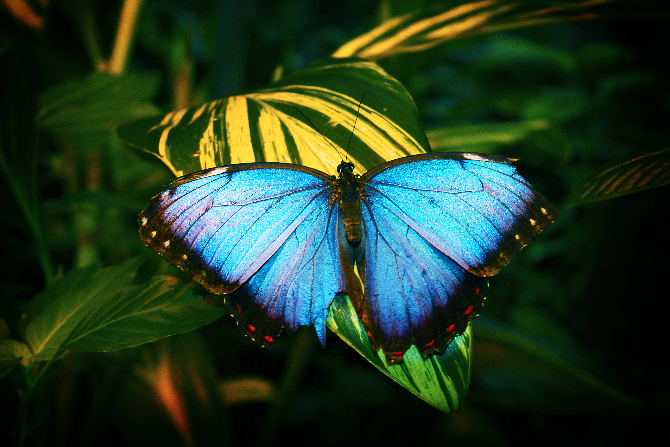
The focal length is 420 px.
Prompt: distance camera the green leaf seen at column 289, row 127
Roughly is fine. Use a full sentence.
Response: In camera coordinates, the green leaf seen at column 289, row 127 has a depth of 12 cm.

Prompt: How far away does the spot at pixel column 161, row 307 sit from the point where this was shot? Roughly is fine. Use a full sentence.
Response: Looking through the camera, the spot at pixel column 161, row 307 is about 12 cm away.

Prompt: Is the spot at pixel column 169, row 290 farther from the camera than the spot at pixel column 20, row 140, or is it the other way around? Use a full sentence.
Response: Comparing the spot at pixel column 20, row 140 and the spot at pixel column 169, row 290, the more distant object is the spot at pixel column 20, row 140.

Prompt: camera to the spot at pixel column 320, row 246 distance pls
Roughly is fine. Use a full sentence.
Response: The spot at pixel column 320, row 246 lies at roughly 14 cm from the camera.

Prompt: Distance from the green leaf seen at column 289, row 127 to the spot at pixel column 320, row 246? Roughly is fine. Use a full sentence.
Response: Going straight from the spot at pixel column 320, row 246 to the green leaf seen at column 289, row 127 covers 4 cm.

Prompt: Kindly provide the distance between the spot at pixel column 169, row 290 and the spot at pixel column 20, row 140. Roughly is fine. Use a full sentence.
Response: A string stretched from the spot at pixel column 169, row 290 to the spot at pixel column 20, row 140 would measure 11 cm.

